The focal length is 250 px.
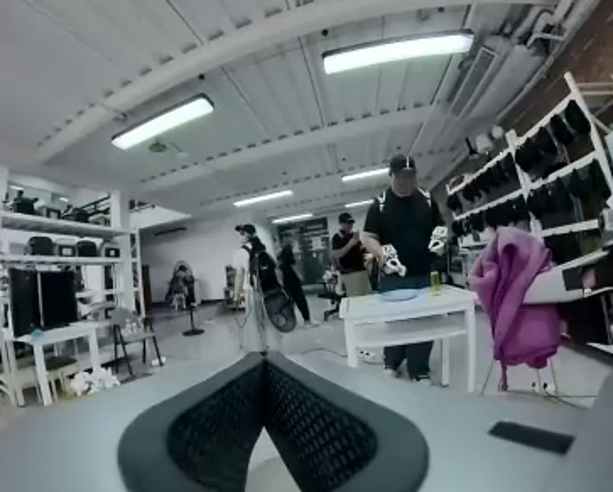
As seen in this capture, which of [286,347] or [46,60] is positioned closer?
[46,60]

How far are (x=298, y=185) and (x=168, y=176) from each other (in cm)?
272.0

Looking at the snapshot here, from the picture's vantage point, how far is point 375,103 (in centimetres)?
304.9

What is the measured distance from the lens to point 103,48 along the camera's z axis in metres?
1.265

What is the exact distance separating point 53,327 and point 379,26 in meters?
3.828

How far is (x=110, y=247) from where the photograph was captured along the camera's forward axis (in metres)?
2.954

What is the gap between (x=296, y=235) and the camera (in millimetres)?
5915

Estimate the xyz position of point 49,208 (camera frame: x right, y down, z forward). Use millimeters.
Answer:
(-2947, -384, 2030)

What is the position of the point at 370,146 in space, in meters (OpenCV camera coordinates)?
(1.184, -1.754, 4.363)

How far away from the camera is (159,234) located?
5118mm

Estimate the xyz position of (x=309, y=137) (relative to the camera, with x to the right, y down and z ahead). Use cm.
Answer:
(8.1, -156.0, 350.7)

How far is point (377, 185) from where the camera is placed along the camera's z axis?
5.509m

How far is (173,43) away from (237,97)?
973 millimetres

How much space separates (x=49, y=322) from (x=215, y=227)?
3845 millimetres

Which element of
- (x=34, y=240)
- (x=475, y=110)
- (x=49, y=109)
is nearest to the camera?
(x=49, y=109)

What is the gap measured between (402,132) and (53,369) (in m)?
5.449

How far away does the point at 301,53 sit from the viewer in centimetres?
197.6

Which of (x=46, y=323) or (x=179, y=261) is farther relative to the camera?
(x=179, y=261)

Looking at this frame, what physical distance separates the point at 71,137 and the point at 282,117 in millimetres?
2567

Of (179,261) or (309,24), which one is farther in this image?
(179,261)

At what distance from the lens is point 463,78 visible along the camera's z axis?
2509 mm

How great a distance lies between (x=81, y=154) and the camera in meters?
2.549

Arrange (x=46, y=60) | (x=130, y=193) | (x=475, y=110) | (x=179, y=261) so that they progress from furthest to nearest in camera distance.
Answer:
1. (x=179, y=261)
2. (x=130, y=193)
3. (x=475, y=110)
4. (x=46, y=60)
